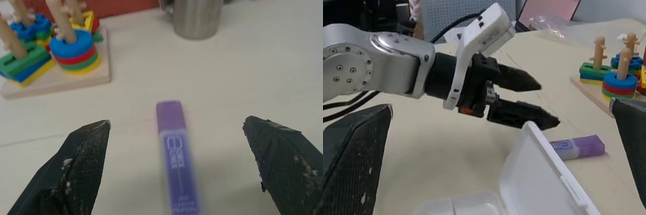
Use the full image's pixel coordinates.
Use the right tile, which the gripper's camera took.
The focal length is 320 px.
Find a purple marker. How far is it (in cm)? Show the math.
Location: (577, 147)
Edges: (576, 138), (579, 158)
Span in pixels = sqrt((579 - 576)**2 + (158 - 138)**2) = 20 px
Real span ~ 2.5 cm
Depth = focal length * real span / span in pixels = 320 * 2.5 / 20 = 40.0 cm
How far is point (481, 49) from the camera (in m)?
0.314
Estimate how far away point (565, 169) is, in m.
0.242
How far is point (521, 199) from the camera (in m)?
0.299
